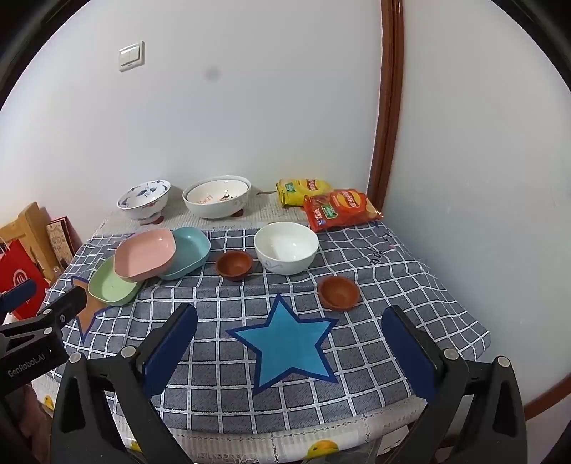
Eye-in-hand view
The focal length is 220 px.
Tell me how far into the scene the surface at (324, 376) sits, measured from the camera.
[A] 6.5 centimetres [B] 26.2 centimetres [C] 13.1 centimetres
B

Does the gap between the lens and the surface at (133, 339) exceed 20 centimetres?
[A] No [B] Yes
B

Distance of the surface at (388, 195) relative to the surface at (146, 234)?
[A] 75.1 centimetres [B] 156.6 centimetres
A

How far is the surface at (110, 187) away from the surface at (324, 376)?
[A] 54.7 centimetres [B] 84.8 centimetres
B

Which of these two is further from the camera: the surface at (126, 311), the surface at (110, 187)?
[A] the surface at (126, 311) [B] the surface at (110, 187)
B

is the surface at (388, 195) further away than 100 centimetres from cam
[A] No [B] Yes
A

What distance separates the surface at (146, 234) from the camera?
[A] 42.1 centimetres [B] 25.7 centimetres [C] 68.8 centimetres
A

